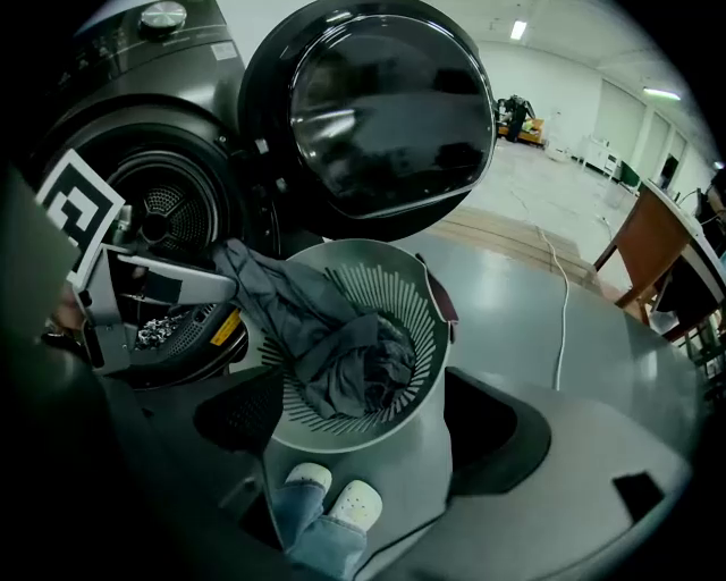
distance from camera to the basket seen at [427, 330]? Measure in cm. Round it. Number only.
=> 29
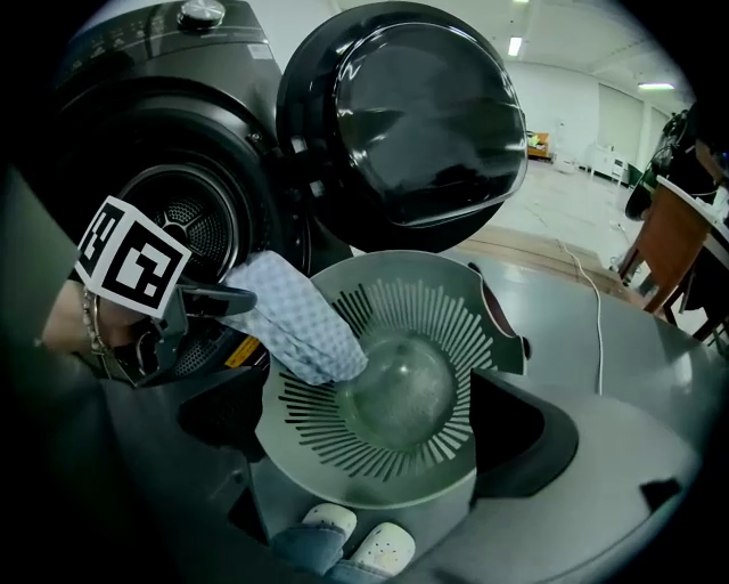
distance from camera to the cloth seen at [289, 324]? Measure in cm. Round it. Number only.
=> 26
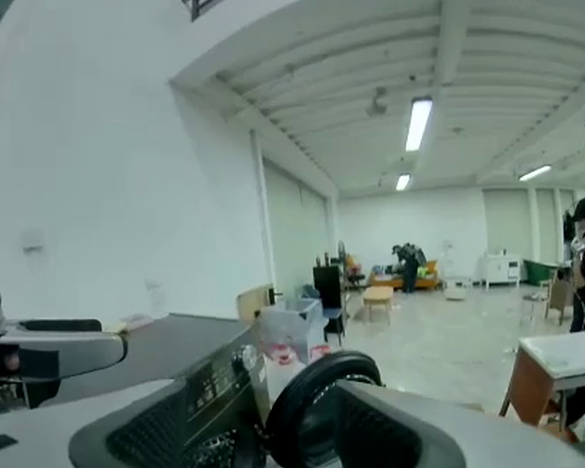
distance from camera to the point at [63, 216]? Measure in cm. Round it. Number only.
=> 66
